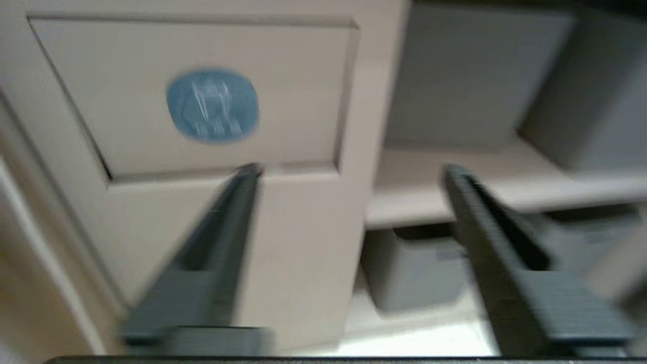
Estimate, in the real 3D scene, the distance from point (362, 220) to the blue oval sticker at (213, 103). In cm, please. roughly 29.9 cm
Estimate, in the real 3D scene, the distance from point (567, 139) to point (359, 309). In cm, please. roughly 62.6 cm
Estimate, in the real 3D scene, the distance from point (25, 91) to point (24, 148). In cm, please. roughly 6.2 cm
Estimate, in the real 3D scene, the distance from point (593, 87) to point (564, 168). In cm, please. roughly 17.0 cm
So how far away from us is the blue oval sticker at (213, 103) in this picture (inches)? roughly 14.8 in
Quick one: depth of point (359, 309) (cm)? roughly 86.9 cm
